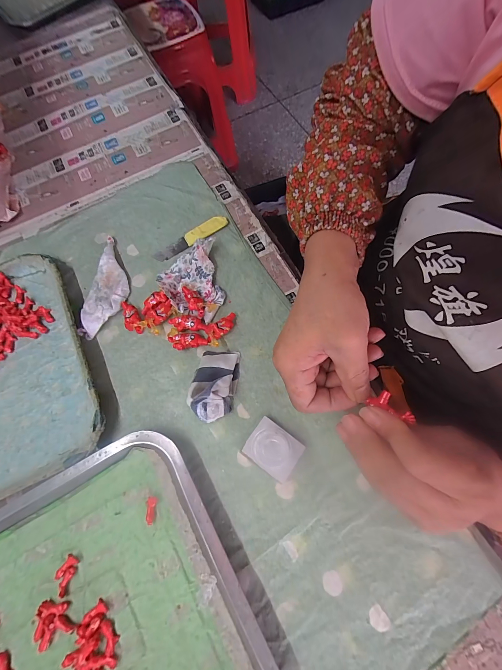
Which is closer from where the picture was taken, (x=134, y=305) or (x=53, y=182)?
(x=134, y=305)

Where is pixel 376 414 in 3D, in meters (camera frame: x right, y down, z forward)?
(0.098, 0.062, 0.217)

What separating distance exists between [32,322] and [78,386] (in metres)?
0.099

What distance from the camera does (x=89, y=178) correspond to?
0.406 metres

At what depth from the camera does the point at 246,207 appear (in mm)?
375

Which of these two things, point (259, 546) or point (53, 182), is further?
point (53, 182)

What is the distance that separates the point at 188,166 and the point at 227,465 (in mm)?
394

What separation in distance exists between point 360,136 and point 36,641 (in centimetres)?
52.8

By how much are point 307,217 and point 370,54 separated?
0.149 meters

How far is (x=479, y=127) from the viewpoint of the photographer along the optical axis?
19.0 cm

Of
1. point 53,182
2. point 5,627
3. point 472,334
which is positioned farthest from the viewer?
point 53,182

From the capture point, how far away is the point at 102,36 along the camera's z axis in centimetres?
50.0

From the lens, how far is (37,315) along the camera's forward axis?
1.075 feet

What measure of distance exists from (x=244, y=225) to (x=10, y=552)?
1.384 feet

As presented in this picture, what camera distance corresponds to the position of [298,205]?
0.275 metres

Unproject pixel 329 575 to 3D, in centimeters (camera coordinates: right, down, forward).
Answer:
(6.9, 21.1, 24.5)

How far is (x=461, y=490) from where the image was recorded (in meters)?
0.183

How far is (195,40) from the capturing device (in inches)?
34.28

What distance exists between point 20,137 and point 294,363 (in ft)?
1.846

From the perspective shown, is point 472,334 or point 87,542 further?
point 87,542

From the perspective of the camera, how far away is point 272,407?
0.294m

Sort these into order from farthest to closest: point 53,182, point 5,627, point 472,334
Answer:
point 53,182, point 5,627, point 472,334

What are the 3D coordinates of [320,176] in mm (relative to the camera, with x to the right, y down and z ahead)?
(60, -136, 240)
